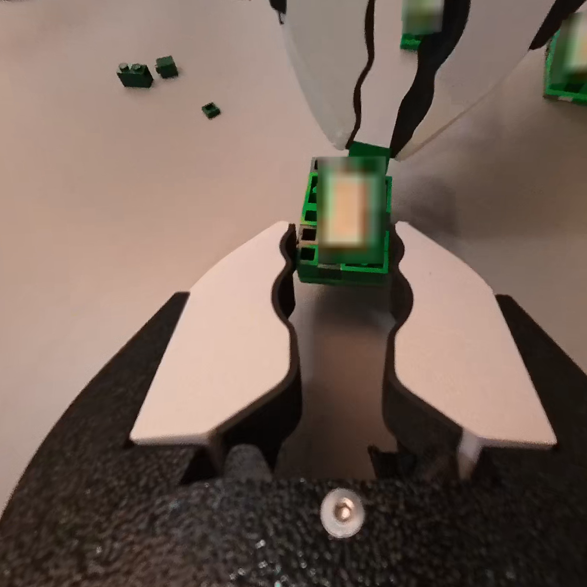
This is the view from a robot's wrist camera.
Operator: Guess how far pixel (378,340) is from the lens.
Robot: 15.6cm
Operator: Compute the depth of the table seen at (39,241) in camera coordinates.
Robot: 19.1cm
Operator: I'd like the distance from the camera to pixel (121,267).
Robot: 18.2cm
